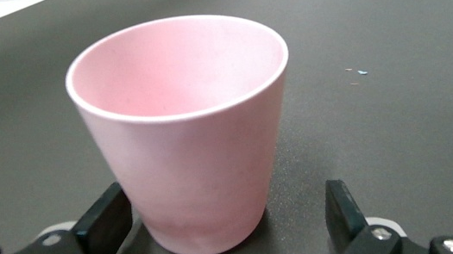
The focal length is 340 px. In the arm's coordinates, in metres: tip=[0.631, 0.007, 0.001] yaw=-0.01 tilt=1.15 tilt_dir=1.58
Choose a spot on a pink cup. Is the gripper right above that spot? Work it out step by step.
Pink cup: at (176, 96)
Spot straight below the gripper: (230, 203)
Gap right in the picture ≈ -0.021 m
Gap up in the picture ≈ 0.019 m
Picture right, in the arm's axes = (cos(yaw), sin(yaw)) = (cos(-0.01), sin(-0.01)) = (1.000, -0.010)
Picture up, in the arm's axes = (-sin(yaw), cos(yaw)) = (0.010, 1.000)
Move = gap right * picture right + gap up * picture up = -0.021 * (1.000, -0.010) + 0.019 * (0.010, 1.000) = (-0.021, 0.019) m
Goal = tip + move = (0.631, 0.007) + (-0.021, 0.019) = (0.610, 0.026) m
Distance to move = sqrt((-0.021)^2 + 0.019^2) = 0.028 m
Lined up (within 0.02 m)? 0.028 >= 0.02, so no
